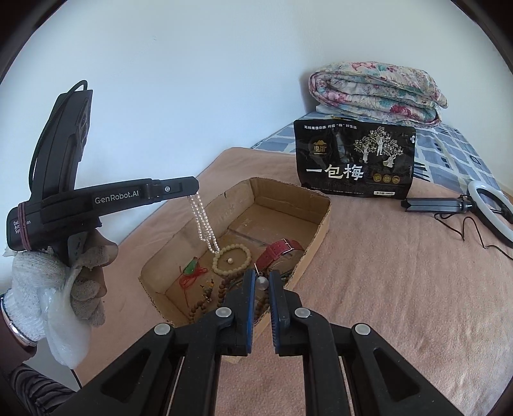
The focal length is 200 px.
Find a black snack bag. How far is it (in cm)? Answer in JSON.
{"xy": [342, 156], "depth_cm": 32.8}
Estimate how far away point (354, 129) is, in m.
0.29
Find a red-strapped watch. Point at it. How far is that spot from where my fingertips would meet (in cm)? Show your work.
Where the fingertips would meet: pixel (260, 276), depth ≈ 12.9 cm
Red-strapped watch: pixel (284, 246), depth ≈ 23.0 cm
Ahead = object depth − fingertip depth = 23.0 − 12.9 = 10.1 cm
Right of the fingertips ≈ 2.9 cm
Down from the fingertips ≈ -0.8 cm
Straight-line distance = √(ahead² + right² + down²) = √(10.1² + 2.9² + (-0.8)²) = 10.5 cm
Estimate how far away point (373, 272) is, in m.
0.24
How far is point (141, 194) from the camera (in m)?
0.12
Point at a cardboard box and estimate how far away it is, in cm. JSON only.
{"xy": [257, 212], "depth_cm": 36.9}
